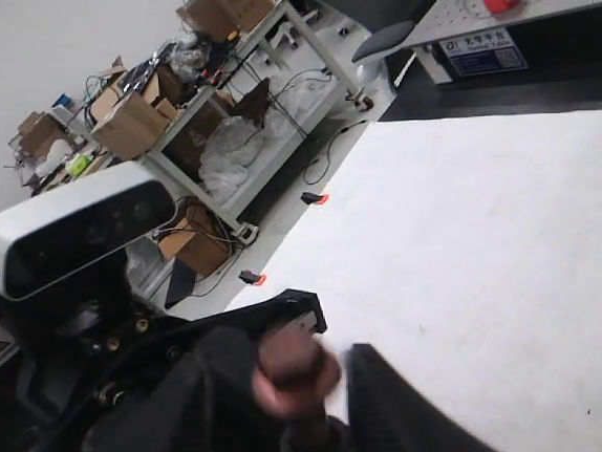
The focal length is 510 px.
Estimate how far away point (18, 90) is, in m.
3.087
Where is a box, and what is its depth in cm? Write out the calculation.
Location: (201, 252)
Edges: (176, 225), (221, 263)
Size in the image = sqrt((221 - 176)^2 + (263 - 225)^2) = 59 px
Physical size ≈ 31.0 cm
Depth = focal length * physical size / size in the image = 510 * 31.0 / 59 = 268.0 cm
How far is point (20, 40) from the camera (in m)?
3.032
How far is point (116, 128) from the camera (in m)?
2.099
